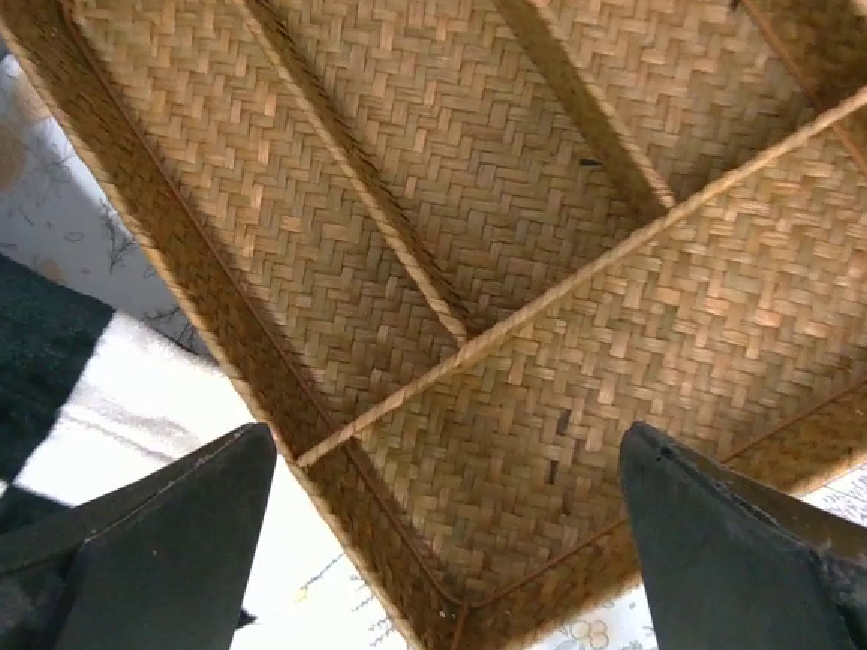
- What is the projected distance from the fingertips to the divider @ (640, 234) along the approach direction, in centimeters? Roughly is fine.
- 10 centimeters along the approach axis.
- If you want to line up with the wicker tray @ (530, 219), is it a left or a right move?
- Right, no doubt.
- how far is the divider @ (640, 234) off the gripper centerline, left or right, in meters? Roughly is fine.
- It comes to 0.07 meters to the right.
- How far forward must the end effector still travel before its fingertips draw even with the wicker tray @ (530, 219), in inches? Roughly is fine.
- Approx. 6 inches.
